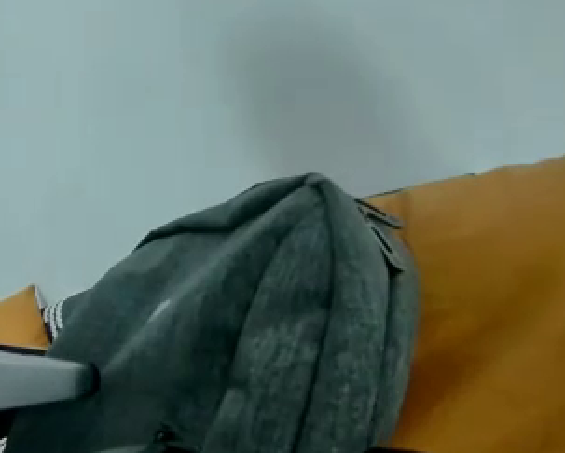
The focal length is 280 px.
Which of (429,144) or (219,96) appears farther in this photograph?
(219,96)

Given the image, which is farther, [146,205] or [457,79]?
[146,205]

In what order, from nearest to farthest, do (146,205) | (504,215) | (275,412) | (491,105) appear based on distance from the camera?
(275,412), (504,215), (491,105), (146,205)

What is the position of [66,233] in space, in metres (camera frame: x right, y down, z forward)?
(-0.632, -0.014, 0.716)

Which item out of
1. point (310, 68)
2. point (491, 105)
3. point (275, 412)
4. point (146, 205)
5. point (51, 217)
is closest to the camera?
point (275, 412)

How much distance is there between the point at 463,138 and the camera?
0.390 meters

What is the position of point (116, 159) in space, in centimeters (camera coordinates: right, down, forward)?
(-36.9, -17.0, 60.2)

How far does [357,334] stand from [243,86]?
1.604 ft

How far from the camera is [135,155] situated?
0.583 metres

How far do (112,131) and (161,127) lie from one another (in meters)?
0.146

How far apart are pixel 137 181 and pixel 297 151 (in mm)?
358

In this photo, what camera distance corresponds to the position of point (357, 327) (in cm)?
9.8

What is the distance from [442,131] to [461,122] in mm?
31

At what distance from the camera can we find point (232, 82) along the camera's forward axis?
49.1 cm

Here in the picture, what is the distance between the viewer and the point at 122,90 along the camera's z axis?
0.567 meters

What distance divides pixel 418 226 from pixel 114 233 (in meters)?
0.674

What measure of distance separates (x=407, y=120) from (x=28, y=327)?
1.223 meters

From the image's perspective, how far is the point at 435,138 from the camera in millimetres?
404

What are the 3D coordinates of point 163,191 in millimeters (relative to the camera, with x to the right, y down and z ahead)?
(-245, -82, 573)

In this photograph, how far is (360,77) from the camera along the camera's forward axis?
0.425 meters

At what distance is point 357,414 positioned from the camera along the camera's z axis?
8.2 centimetres

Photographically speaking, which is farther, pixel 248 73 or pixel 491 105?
pixel 248 73

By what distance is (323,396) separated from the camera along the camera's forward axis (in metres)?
0.085
